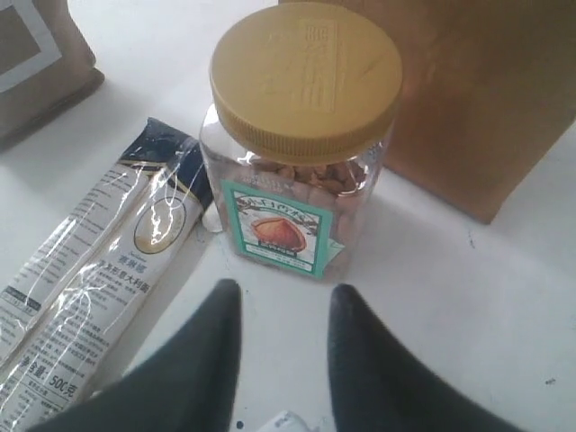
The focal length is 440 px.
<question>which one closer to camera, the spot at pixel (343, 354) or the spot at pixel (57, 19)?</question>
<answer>spot at pixel (343, 354)</answer>
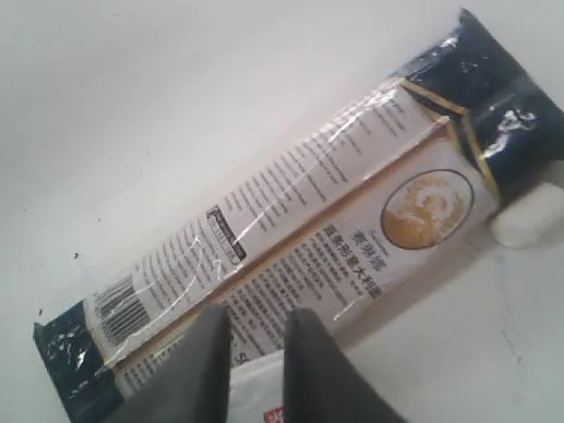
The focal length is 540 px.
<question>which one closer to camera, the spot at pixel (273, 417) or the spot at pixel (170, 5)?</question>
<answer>spot at pixel (273, 417)</answer>
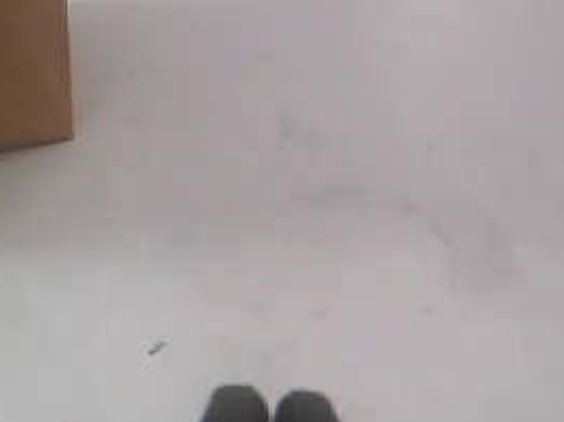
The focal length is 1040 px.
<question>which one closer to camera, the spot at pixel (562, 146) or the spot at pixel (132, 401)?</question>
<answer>spot at pixel (132, 401)</answer>
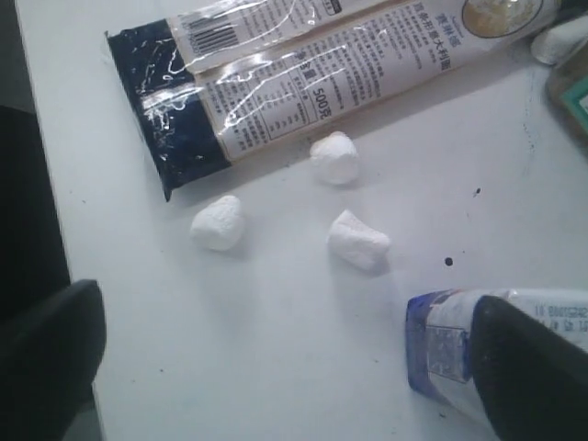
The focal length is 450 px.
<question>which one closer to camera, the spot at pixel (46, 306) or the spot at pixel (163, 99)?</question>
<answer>spot at pixel (46, 306)</answer>
